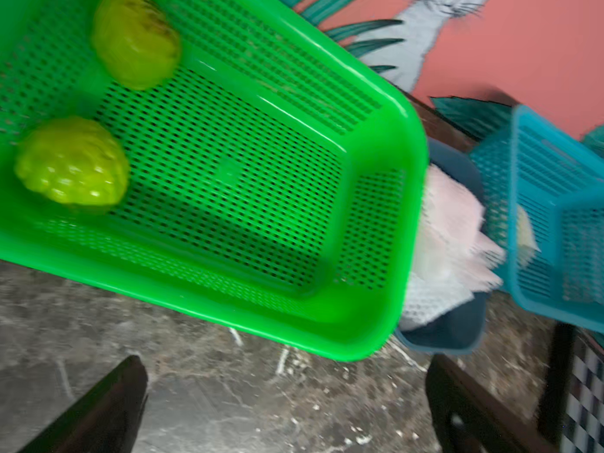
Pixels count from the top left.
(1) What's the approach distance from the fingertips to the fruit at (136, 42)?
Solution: 8.2 inches
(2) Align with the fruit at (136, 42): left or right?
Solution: left
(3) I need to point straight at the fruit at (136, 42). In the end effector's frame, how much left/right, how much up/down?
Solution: left by 4.7 inches / up by 3.6 inches
